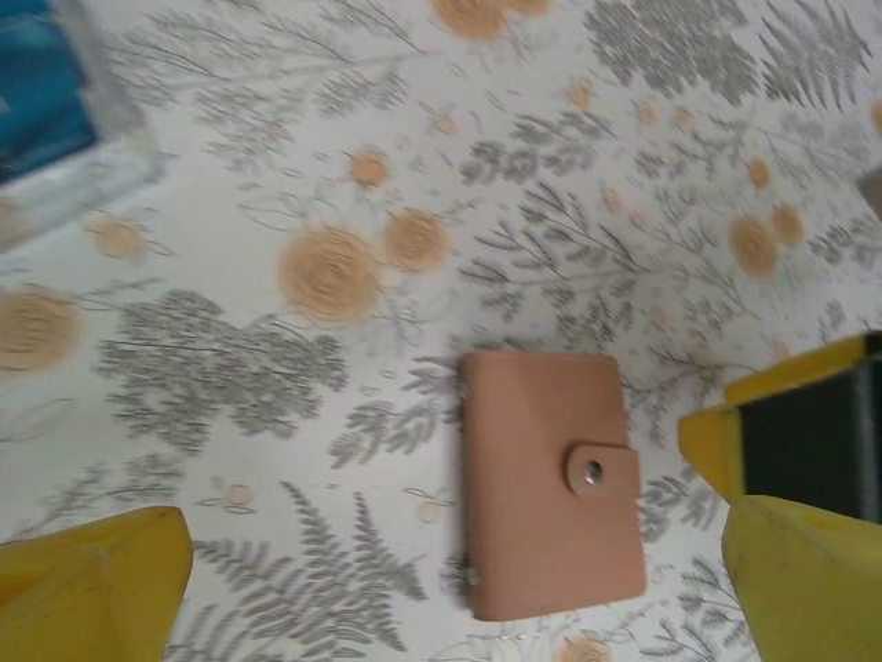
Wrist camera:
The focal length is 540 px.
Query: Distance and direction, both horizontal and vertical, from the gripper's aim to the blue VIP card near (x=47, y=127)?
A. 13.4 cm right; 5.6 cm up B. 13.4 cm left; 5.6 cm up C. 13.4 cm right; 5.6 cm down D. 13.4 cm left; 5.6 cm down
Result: B.
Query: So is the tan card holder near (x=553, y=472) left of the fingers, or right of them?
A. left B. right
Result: B.
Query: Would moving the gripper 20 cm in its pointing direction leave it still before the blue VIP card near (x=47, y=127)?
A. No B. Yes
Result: A.
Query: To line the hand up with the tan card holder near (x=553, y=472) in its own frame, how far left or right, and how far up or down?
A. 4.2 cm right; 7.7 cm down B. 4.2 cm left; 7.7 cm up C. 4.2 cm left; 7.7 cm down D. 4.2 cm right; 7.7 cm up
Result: A.
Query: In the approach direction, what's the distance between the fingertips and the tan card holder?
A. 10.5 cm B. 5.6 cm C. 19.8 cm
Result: A.
